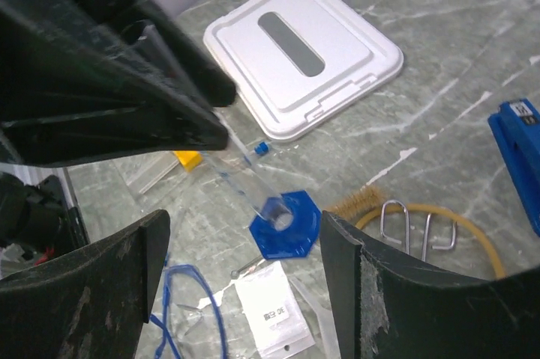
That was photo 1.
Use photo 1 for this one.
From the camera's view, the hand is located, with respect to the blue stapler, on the left.
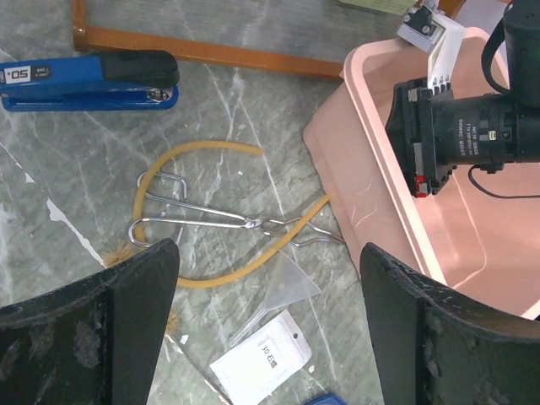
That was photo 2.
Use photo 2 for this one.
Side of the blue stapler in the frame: left.
